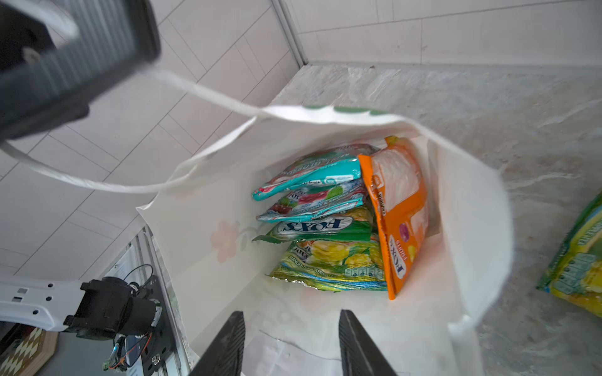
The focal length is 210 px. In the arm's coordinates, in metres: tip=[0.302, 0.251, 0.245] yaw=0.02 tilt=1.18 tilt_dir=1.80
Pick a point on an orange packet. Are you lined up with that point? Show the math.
Orange packet: pixel (392, 174)
Going straight down, the gripper lands at: (370, 356)
Error right in the image ≈ 0.074 m
Error up in the image ≈ 0.127 m
Image right, in the arm's axes = (cos(yaw), sin(yaw)) = (cos(0.02), sin(0.02)) = (1.000, 0.020)
Image up, in the arm's axes = (-sin(yaw), cos(yaw)) = (-0.020, 1.000)
Move = error right × image right + error up × image up = 0.074 × (1.000, 0.020) + 0.127 × (-0.020, 1.000) = (0.071, 0.128) m
Target = tip + move = (0.302, 0.251) + (0.071, 0.128) = (0.373, 0.379) m
Distance to move = √(0.071² + 0.128²) = 0.146 m
Lined up (within 0.02 m)? 0.146 ≥ 0.02, so no
